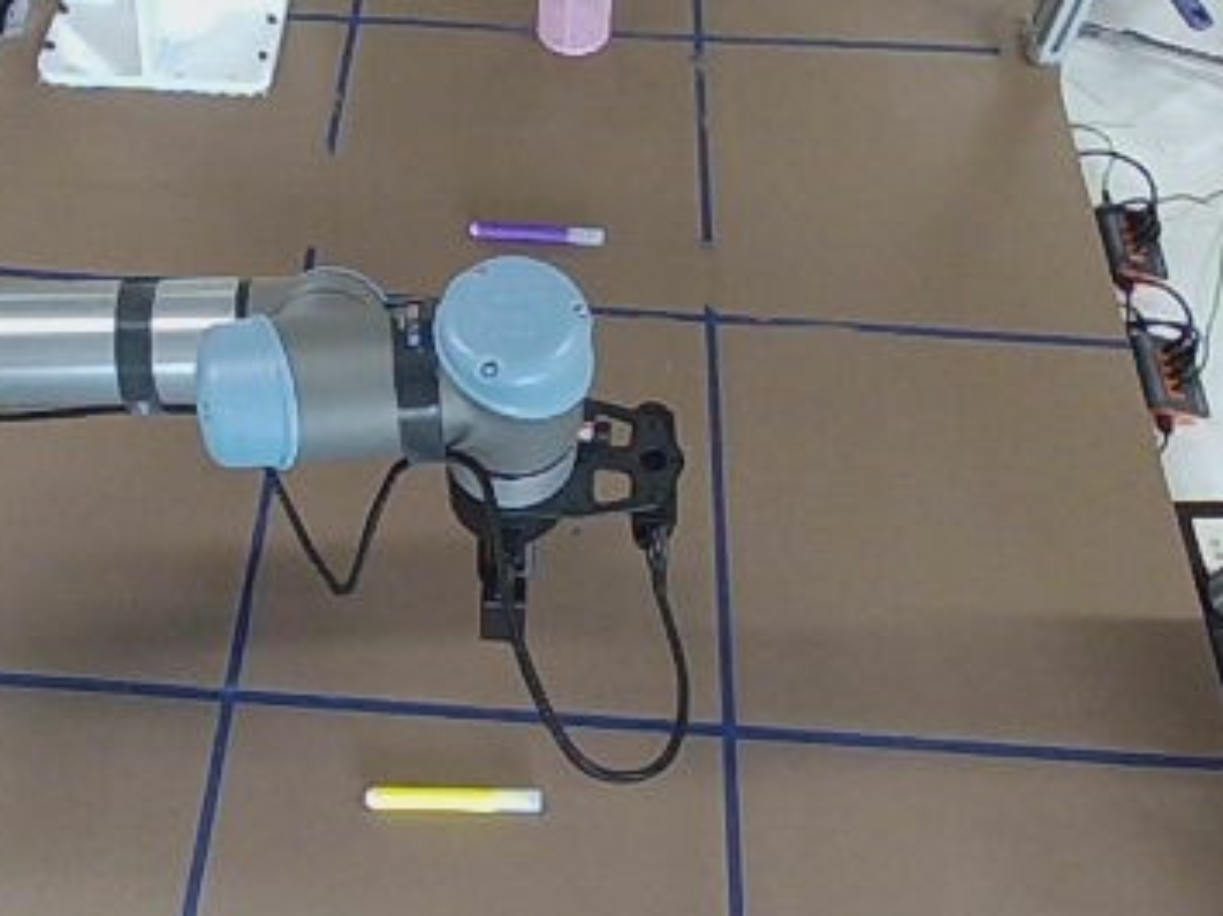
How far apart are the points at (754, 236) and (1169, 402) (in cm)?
44.4
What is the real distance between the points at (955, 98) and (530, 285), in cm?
98.8
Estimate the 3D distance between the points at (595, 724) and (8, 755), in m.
0.461
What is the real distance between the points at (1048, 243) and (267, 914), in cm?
97.0
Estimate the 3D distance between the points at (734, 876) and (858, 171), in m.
0.736
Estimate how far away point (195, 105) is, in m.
1.401
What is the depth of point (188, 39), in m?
1.442
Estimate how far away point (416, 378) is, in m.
0.611
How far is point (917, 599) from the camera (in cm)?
107.4
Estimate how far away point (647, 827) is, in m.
0.967
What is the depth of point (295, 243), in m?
1.298
